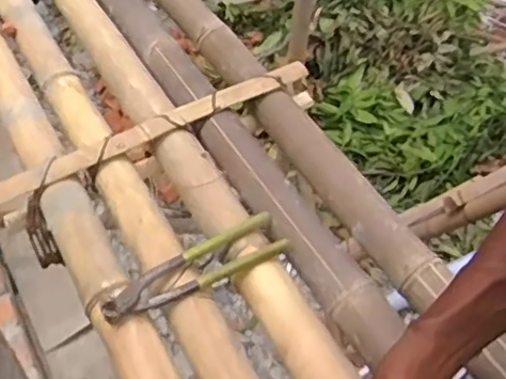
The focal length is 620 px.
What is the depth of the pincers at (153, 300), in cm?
70.4
